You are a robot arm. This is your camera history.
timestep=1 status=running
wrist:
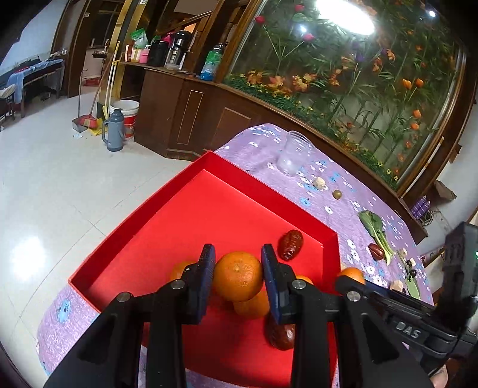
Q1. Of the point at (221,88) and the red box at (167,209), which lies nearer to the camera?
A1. The red box at (167,209).

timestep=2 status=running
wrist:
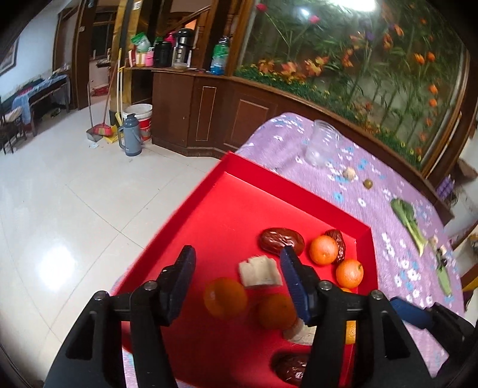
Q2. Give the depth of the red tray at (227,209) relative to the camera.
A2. 20.9 cm.

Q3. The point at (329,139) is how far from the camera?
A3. 31.9 cm.

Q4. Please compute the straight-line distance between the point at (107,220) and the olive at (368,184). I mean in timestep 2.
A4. 129.1 cm.

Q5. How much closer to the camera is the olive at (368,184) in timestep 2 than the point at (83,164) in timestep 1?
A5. 69.7 cm.

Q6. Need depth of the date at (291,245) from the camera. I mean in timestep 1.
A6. 21.5 cm.

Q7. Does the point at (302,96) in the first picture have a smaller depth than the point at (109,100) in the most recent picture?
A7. Yes.

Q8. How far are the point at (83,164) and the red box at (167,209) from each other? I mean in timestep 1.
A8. 148.3 cm.

